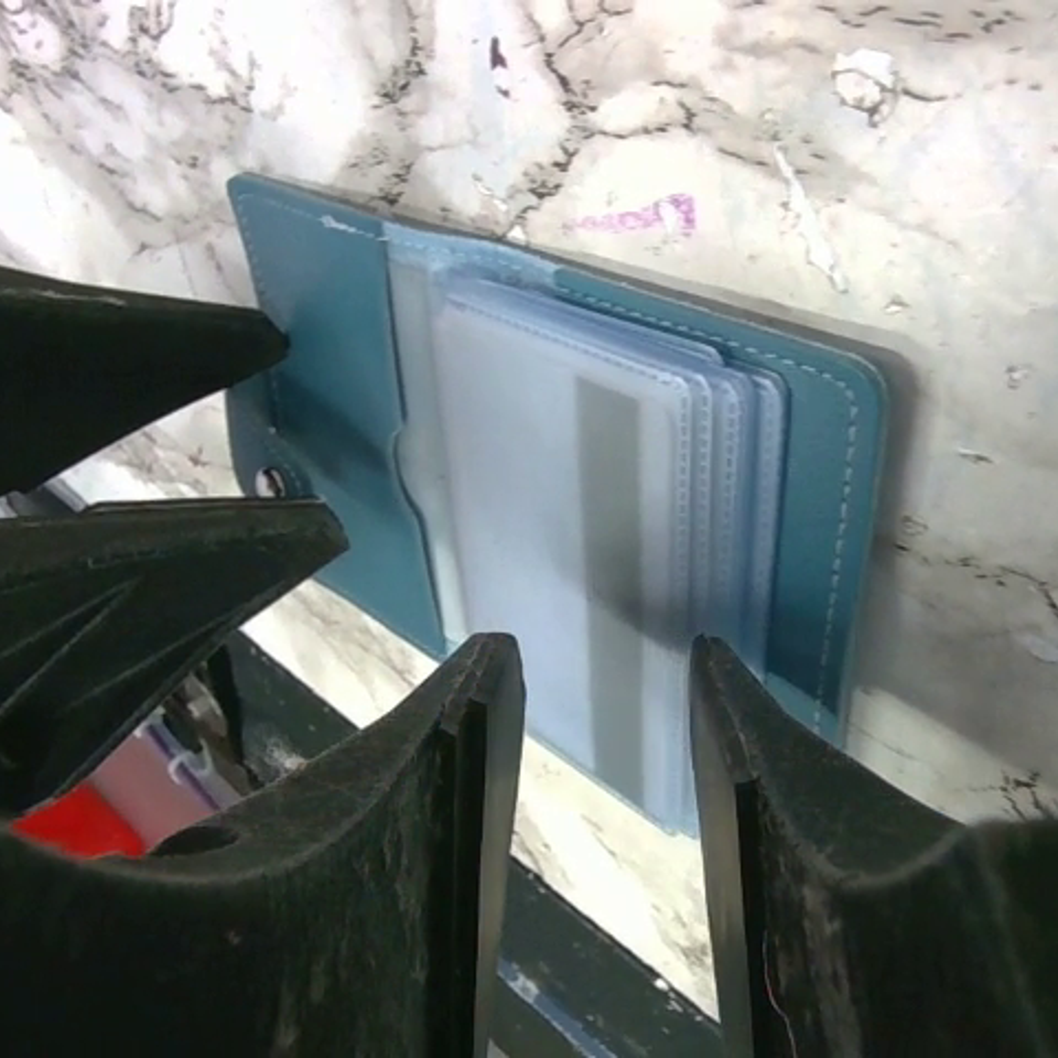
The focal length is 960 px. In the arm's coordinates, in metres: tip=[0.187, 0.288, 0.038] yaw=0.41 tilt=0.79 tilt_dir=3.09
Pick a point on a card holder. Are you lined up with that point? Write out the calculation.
Card holder: pixel (340, 424)
Going straight down, the gripper lands at: (650, 622)
Offset right in the picture ~ -0.093 m
Offset up in the picture ~ 0.006 m
Picture right, in the arm's axes = (cos(yaw), sin(yaw)) = (cos(0.41), sin(0.41)) = (0.917, 0.399)
Picture up, in the arm's axes = (-sin(yaw), cos(yaw)) = (-0.399, 0.917)
Move = offset right * picture right + offset up * picture up = -0.093 * (0.917, 0.399) + 0.006 * (-0.399, 0.917) = (-0.088, -0.032) m
New position = tip + move = (0.187, 0.288) + (-0.088, -0.032) = (0.099, 0.256) m
Distance to move = sqrt((-0.088)**2 + (-0.032)**2) = 0.094 m
Lined up (within 0.02 m)? 0.094 >= 0.02, so no
